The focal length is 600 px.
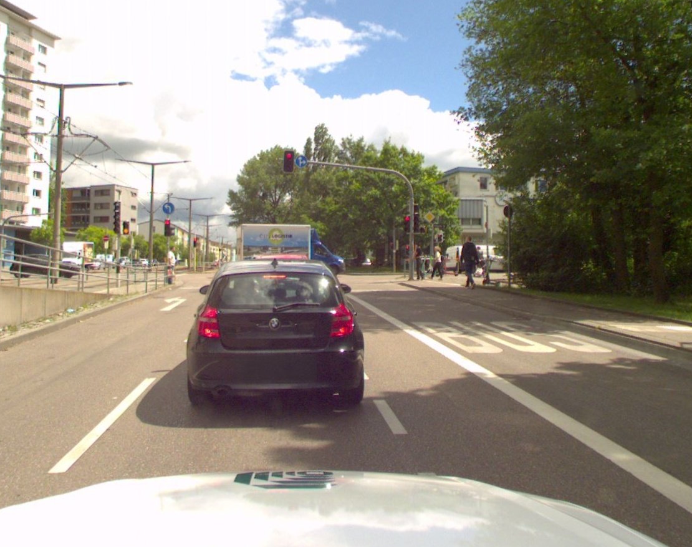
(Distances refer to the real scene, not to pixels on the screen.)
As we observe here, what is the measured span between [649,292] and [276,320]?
57.5 feet

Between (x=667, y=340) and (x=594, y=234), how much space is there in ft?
43.6

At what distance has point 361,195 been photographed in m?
67.8

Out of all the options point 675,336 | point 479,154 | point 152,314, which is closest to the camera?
point 675,336

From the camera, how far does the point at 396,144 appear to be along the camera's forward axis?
198 ft

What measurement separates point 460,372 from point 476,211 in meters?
57.5

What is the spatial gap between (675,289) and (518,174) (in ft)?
24.6

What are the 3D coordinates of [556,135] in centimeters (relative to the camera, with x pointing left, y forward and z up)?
(-484, 1476, 323)

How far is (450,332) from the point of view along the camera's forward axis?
11370mm

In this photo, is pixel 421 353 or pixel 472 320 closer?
pixel 421 353

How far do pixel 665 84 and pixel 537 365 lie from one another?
38.0 feet

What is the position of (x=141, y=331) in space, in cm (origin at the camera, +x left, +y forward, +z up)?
(393, 1114, -107)

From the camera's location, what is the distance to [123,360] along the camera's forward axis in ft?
27.0

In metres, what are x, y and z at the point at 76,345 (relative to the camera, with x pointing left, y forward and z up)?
(4.31, 9.21, -1.13)

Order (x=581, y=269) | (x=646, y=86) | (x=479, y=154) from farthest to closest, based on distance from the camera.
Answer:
1. (x=479, y=154)
2. (x=581, y=269)
3. (x=646, y=86)

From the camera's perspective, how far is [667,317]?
41.0 feet

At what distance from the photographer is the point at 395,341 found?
10.0m

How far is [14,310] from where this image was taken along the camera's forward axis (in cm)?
1062

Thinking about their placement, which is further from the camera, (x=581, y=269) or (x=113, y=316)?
(x=581, y=269)

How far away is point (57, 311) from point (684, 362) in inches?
457

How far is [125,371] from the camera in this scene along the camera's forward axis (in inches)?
289

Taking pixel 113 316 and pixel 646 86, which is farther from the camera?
pixel 646 86

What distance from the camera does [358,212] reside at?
187 feet
